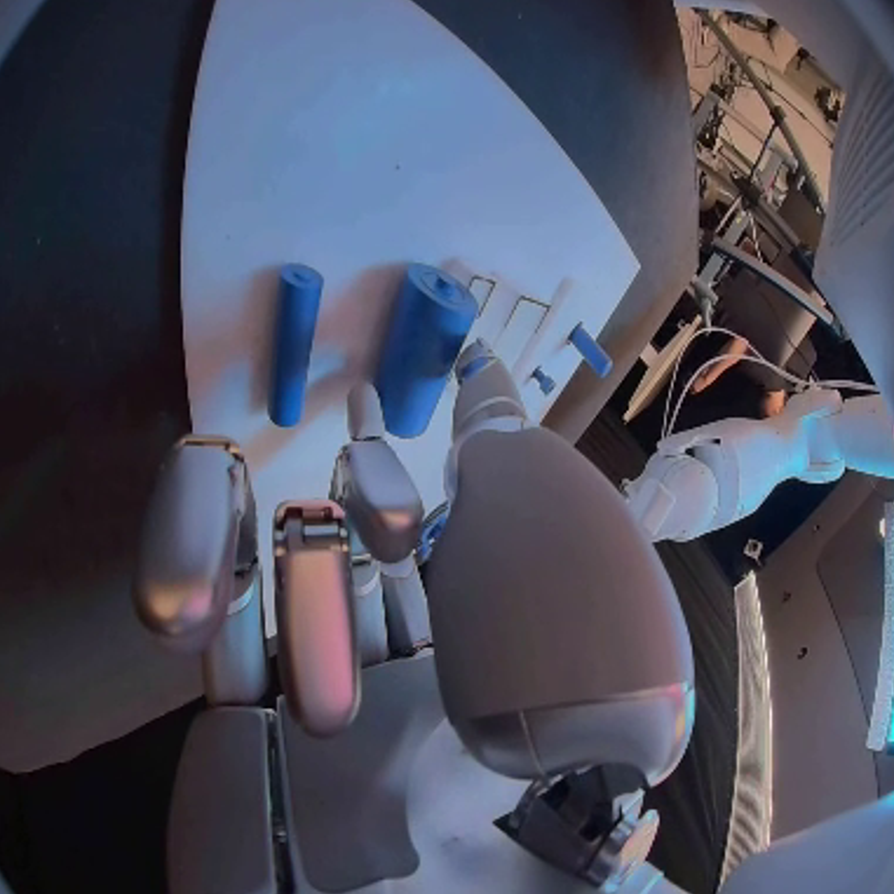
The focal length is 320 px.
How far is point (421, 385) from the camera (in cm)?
13.3
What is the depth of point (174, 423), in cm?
10.0
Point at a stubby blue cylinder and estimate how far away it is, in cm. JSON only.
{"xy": [299, 285], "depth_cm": 8.6}
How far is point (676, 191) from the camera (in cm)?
22.4
